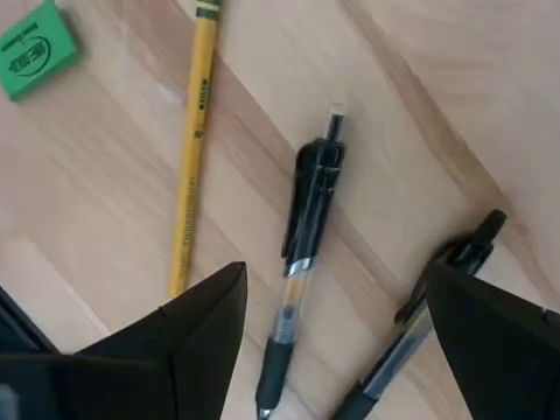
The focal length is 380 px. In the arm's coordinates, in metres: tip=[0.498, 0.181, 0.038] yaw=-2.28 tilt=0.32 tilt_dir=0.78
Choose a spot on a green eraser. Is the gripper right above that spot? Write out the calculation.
Green eraser: pixel (34, 50)
Spot straight below the gripper: (356, 231)
Error right in the picture ~ -0.128 m
Error up in the picture ~ 0.064 m
Picture right, in the arm's axes = (cos(yaw), sin(yaw)) = (cos(-2.28), sin(-2.28)) = (-0.651, -0.759)
Picture up, in the arm's axes = (-sin(yaw), cos(yaw)) = (0.759, -0.651)
Move = error right * picture right + error up * picture up = -0.128 * (-0.651, -0.759) + 0.064 * (0.759, -0.651) = (0.132, 0.055) m
Goal = tip + move = (0.498, 0.181) + (0.132, 0.055) = (0.630, 0.236) m
Length of the move = sqrt(0.132**2 + 0.055**2) = 0.143 m
Lined up (within 0.02 m)? 0.143 >= 0.02, so no
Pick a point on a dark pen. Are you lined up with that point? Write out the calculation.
Dark pen: pixel (322, 153)
Spot straight below the gripper: (356, 231)
Error right in the picture ~ -0.011 m
Error up in the picture ~ 0.030 m
Picture right, in the arm's axes = (cos(yaw), sin(yaw)) = (cos(-2.28), sin(-2.28)) = (-0.651, -0.759)
Picture up, in the arm's axes = (-sin(yaw), cos(yaw)) = (0.759, -0.651)
Move = error right * picture right + error up * picture up = -0.011 * (-0.651, -0.759) + 0.030 * (0.759, -0.651) = (0.030, -0.011) m
Goal = tip + move = (0.498, 0.181) + (0.030, -0.011) = (0.528, 0.170) m
Length of the move = sqrt(0.030**2 + (-0.011)**2) = 0.032 m
Lined up (within 0.02 m)? 0.032 >= 0.02, so no
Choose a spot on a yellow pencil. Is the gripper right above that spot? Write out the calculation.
Yellow pencil: pixel (189, 163)
Spot straight below the gripper: (356, 231)
Error right in the picture ~ -0.064 m
Error up in the picture ~ 0.023 m
Picture right, in the arm's axes = (cos(yaw), sin(yaw)) = (cos(-2.28), sin(-2.28)) = (-0.651, -0.759)
Picture up, in the arm's axes = (-sin(yaw), cos(yaw)) = (0.759, -0.651)
Move = error right * picture right + error up * picture up = -0.064 * (-0.651, -0.759) + 0.023 * (0.759, -0.651) = (0.059, 0.034) m
Goal = tip + move = (0.498, 0.181) + (0.059, 0.034) = (0.557, 0.215) m
Length of the move = sqrt(0.059**2 + 0.034**2) = 0.068 m
Lined up (within 0.02 m)? 0.068 >= 0.02, so no
